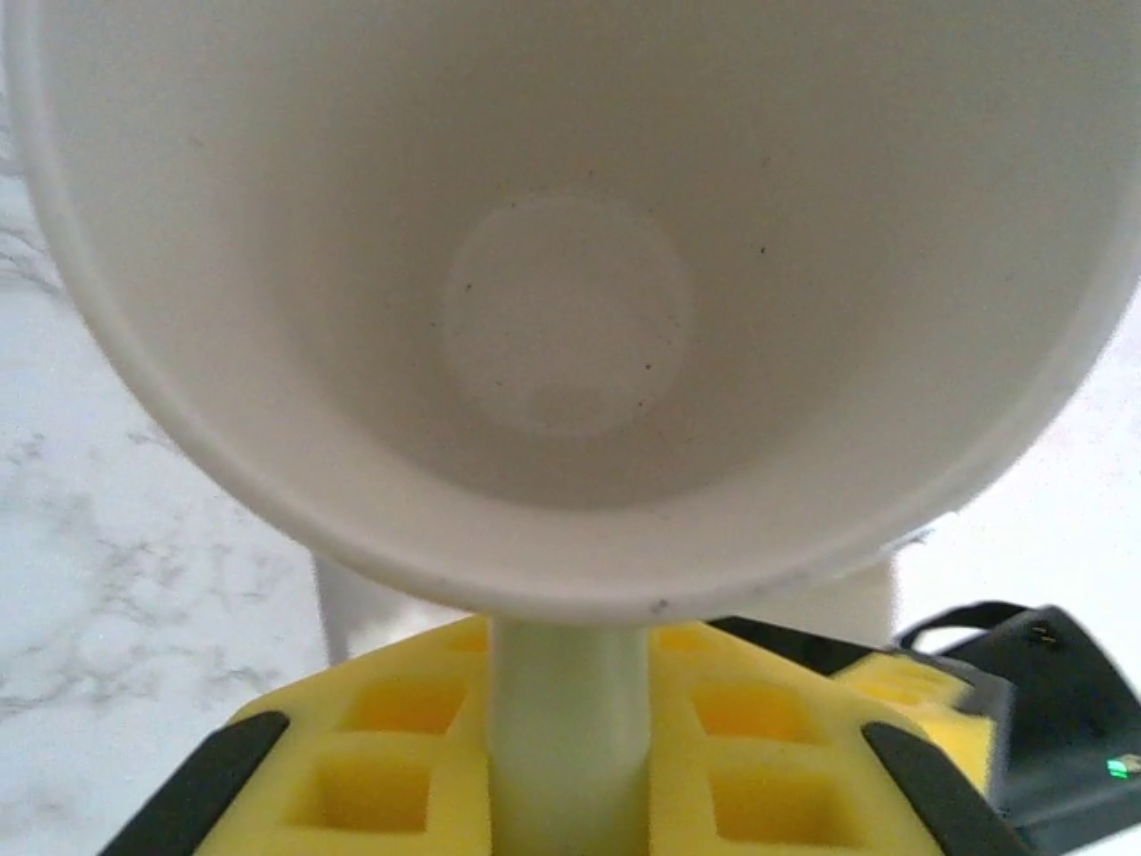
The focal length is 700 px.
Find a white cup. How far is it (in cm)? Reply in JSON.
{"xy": [576, 312], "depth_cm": 13.6}
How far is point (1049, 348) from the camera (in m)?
0.05
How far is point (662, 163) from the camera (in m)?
0.12
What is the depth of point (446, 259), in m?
0.13
